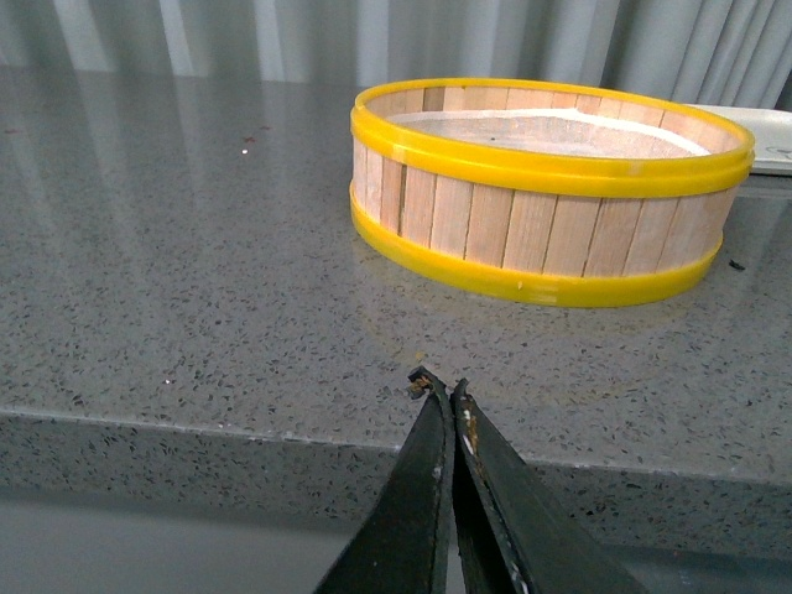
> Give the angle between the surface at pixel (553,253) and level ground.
about 90°
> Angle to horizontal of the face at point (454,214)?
about 87°
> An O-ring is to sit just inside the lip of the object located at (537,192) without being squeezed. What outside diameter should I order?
about 21.3cm
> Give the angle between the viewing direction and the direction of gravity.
about 59°
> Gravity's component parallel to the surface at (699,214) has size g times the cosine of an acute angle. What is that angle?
about 0°
